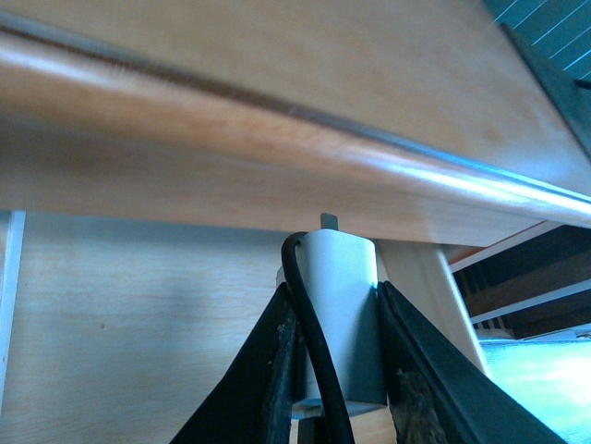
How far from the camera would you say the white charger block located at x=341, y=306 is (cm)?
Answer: 8.8 centimeters.
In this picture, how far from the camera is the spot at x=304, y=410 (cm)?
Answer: 8.3 centimeters.
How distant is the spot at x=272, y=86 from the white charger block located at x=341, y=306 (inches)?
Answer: 2.7 inches.
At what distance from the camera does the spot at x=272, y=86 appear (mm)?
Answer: 110 millimeters.
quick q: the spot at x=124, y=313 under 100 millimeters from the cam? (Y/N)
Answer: N.
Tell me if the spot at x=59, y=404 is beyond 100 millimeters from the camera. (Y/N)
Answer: Y.
